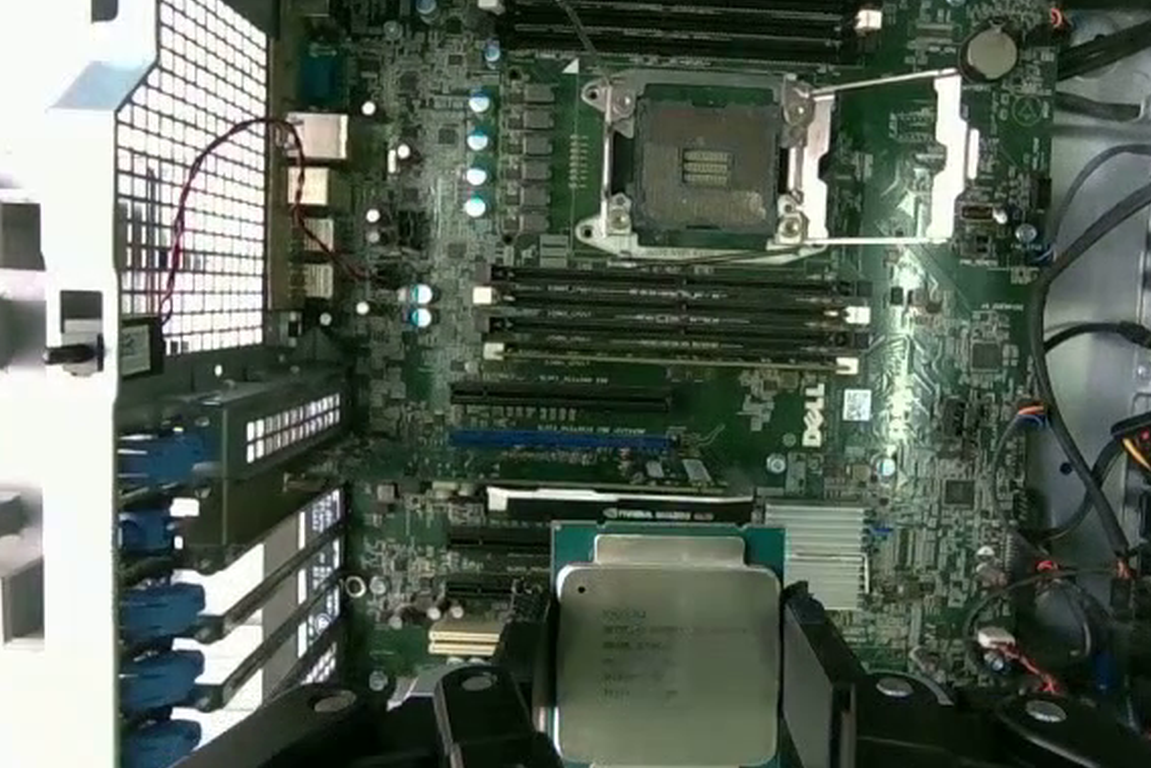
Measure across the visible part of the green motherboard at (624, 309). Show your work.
True size ≈ 29.1 cm
Opposite edges: (325, 313), (1023, 304)
Size in the image = √((1023 - 325)² + (313 - 304)²) = 698 px
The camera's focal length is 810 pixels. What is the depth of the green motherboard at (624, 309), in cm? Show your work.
Depth = focal length × true size / size in the image = 810 × 29.1 / 698 = 33.8 cm
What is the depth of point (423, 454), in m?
0.337
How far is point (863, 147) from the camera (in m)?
0.332
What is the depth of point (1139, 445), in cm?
30.4
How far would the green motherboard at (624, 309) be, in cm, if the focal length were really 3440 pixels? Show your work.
Depth = focal length × true size / size in the image = 3440 × 29.1 / 698 = 143.4 cm
